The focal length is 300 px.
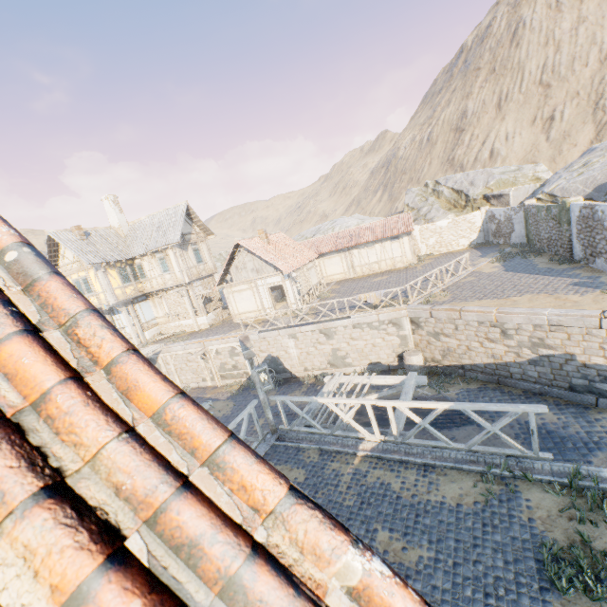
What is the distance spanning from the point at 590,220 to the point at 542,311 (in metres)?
6.75

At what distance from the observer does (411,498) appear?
5551 mm

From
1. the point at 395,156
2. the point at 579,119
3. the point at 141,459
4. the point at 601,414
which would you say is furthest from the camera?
the point at 395,156

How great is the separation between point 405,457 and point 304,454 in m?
2.39

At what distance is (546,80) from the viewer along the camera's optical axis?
46.9m

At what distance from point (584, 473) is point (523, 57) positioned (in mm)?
73286

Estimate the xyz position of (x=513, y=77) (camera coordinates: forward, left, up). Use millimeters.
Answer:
(52062, -36037, 38803)

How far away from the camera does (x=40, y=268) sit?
1068 mm

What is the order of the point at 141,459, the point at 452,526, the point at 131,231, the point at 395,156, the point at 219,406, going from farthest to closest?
the point at 395,156, the point at 131,231, the point at 219,406, the point at 452,526, the point at 141,459

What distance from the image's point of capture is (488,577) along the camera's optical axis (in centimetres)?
413

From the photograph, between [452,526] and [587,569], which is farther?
[452,526]

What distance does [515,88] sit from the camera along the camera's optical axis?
165 ft

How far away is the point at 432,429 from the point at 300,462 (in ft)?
10.2

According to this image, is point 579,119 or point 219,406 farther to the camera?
point 579,119

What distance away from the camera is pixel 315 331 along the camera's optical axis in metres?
17.9

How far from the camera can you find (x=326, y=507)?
5832mm

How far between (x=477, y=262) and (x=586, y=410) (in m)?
13.2

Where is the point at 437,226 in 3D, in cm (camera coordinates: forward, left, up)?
(2856, -1263, 727)

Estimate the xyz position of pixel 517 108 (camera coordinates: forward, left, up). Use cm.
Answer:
(4847, -3416, 3113)

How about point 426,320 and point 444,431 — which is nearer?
point 444,431

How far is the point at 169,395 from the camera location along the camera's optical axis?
35.7 inches

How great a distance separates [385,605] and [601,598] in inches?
200

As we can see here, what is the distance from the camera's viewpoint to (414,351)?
1590cm
